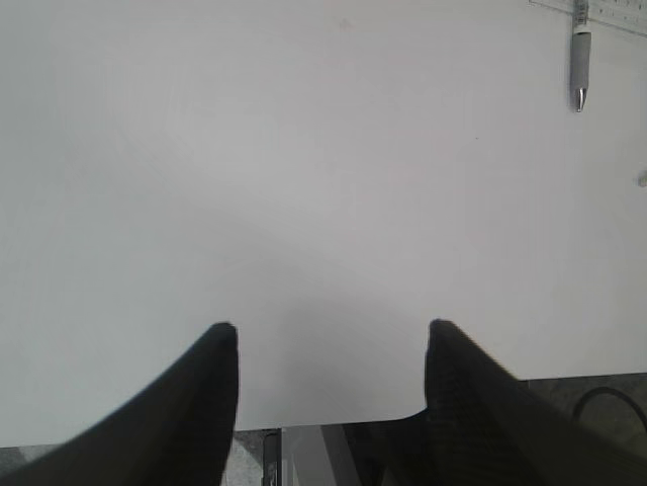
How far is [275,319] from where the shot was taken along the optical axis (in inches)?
13.99

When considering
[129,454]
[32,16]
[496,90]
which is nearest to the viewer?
[129,454]

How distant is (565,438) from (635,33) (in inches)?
15.65

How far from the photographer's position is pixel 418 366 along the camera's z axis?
37.2 centimetres

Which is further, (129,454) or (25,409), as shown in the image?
(25,409)

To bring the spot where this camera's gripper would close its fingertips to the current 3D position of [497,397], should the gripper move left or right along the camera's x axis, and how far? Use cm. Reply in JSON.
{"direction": "right", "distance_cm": 2.7}

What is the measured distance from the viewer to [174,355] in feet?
1.141

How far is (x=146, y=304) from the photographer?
34.3cm

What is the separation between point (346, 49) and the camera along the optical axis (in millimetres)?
347

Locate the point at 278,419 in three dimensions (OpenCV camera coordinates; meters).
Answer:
(-0.033, 0.139, 0.361)

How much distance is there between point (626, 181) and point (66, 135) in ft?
1.321

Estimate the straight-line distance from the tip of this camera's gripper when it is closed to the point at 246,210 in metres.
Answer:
0.237

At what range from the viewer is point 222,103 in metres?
0.339

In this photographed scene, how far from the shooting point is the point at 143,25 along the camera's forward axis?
1.080 feet

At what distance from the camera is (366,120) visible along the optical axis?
0.352m

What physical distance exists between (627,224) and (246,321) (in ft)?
0.975

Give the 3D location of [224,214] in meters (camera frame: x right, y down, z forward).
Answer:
(-0.069, -0.009, 0.345)

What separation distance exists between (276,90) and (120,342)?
7.98 inches

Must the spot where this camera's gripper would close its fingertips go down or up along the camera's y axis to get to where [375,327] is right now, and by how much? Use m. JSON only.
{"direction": "down", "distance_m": 0.042}

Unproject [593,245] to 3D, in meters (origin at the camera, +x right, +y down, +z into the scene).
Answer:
(0.205, 0.015, 0.382)

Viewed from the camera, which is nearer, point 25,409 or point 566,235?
point 25,409

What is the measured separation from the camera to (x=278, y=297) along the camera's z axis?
1.162 feet

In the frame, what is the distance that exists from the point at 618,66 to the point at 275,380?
0.342 metres

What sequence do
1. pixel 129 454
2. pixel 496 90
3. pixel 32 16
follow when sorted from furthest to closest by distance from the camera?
pixel 496 90 > pixel 32 16 > pixel 129 454

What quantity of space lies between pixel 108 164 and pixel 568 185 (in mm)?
330

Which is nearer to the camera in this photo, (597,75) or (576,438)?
(576,438)

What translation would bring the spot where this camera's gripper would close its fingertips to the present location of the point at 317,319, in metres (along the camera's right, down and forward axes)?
(-0.007, 0.035, 0.239)
